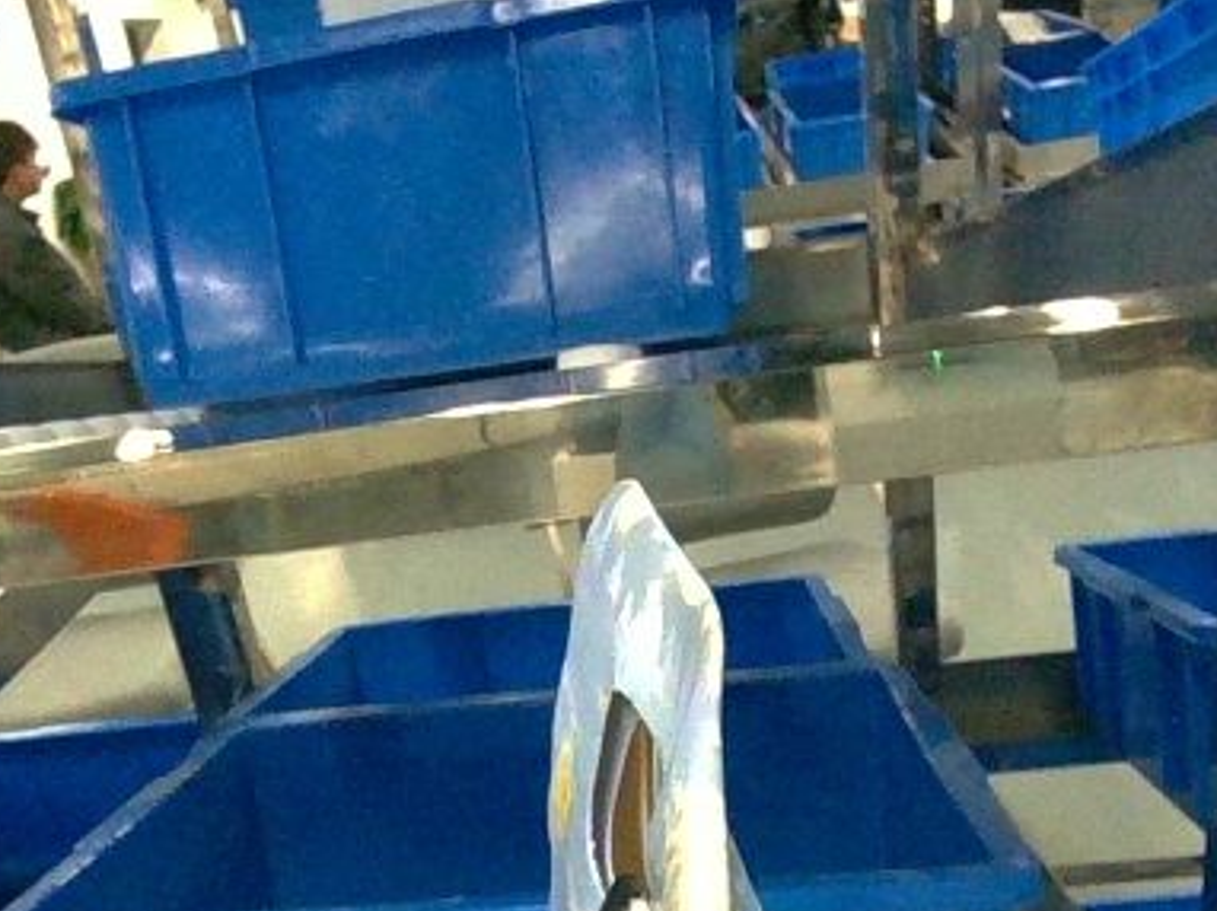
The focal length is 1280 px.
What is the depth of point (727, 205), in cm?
64.1
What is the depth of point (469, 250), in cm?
65.1
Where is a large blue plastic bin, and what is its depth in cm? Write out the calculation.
Position in the image: (485, 183)
Endpoints: (113, 237), (734, 145)
Apparent span = sqrt((734 - 113)^2 + (237 - 145)^2) = 628 px
Physical span: about 32.6 cm
Depth = focal length * physical span / apparent span = 1280 * 32.6 / 628 = 66.4 cm
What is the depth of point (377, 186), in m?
0.648
